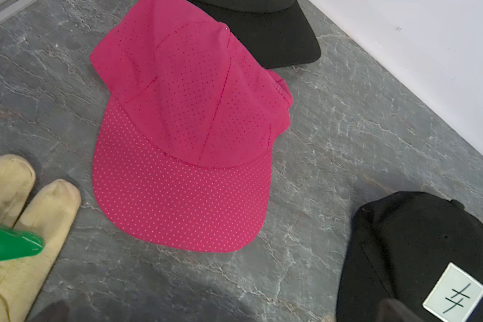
Prompt: If the black baseball cap located at (417,236) were moved across to the opposite side of the gripper, which way would it go in the image, right or left?
Response: left

Prompt: If this image had been mistakenly mirrored left-to-right, on which side of the black baseball cap located at (417,236) would the pink cap located at (195,120) appear, left or right?
Response: right

